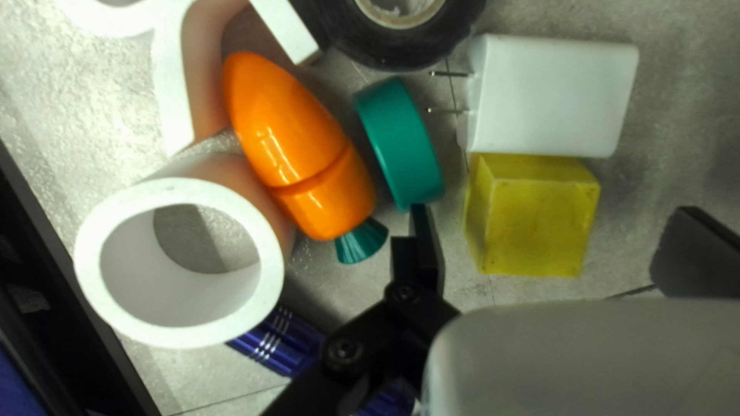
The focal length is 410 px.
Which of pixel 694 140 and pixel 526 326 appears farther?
pixel 694 140

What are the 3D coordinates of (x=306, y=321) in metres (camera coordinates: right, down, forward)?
(-0.027, 0.048, 0.177)

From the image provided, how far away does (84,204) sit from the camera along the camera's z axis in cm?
16.6

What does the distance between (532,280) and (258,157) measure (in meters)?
0.134

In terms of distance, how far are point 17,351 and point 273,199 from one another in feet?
0.403

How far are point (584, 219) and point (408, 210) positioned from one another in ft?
0.211

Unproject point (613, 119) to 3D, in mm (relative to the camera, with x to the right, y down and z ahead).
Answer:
(85, -31, 144)

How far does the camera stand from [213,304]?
0.504 feet

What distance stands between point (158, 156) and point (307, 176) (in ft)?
0.230

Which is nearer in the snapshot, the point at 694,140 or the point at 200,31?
the point at 200,31

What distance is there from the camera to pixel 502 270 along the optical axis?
0.157 meters

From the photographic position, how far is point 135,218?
14.2 cm

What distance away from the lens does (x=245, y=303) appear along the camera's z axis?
140mm

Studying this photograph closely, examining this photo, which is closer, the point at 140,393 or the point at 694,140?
the point at 694,140

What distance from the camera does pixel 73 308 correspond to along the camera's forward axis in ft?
0.588

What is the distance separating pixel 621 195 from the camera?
0.592 feet

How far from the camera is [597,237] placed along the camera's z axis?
186 mm

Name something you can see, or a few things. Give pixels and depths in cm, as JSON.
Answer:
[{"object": "tape roll", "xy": [385, 54], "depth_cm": 12.8}]
